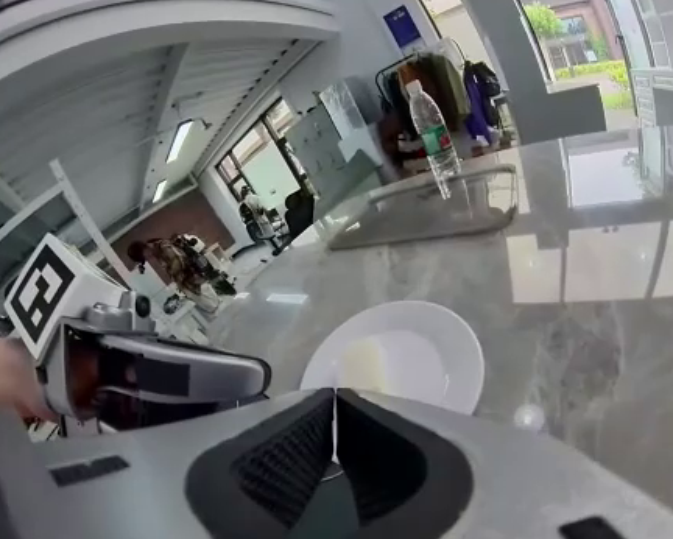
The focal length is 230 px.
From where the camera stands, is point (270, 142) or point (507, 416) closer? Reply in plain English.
Depth-wise, of point (270, 142) and point (507, 416), the nearer is point (507, 416).

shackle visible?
No.

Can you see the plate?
Yes.

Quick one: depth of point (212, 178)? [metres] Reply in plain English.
From the viewpoint of this photo, point (212, 178) is 4.54 m away.

